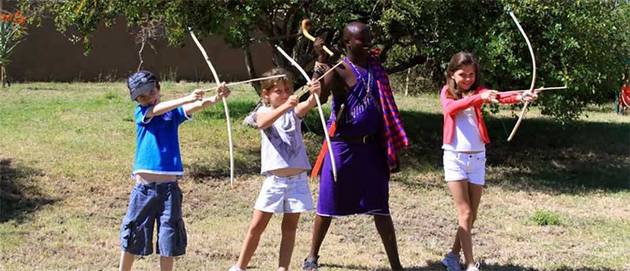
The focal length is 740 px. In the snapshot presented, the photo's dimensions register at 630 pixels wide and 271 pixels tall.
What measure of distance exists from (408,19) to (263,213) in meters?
4.82

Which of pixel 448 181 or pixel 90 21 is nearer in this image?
pixel 448 181

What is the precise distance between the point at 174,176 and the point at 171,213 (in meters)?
0.22

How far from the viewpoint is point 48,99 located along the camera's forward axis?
12.9 meters

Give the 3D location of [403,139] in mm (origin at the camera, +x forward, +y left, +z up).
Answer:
(4957, -588, -25)

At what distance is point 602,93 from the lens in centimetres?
998

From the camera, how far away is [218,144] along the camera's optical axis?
32.0ft

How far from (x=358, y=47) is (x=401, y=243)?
1.95m

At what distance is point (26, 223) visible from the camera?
6.41m

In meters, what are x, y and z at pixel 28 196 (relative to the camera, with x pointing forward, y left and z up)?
(7.17, 2.76, -0.59)

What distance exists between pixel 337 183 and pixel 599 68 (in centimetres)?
497

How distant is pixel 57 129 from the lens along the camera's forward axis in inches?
396

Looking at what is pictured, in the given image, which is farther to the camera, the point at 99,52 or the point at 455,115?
the point at 99,52

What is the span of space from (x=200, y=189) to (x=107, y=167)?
117 cm

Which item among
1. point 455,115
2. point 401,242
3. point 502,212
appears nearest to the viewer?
point 455,115

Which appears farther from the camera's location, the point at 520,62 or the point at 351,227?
the point at 520,62

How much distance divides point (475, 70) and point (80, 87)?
467 inches

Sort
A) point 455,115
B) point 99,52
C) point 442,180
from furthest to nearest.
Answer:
point 99,52, point 442,180, point 455,115

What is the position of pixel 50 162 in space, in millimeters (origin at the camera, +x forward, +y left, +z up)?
(8273, 2939, -305)

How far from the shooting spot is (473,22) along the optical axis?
8789mm

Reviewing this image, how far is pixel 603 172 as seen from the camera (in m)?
9.91

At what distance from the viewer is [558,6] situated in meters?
8.43

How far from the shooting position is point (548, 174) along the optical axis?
9.72 metres
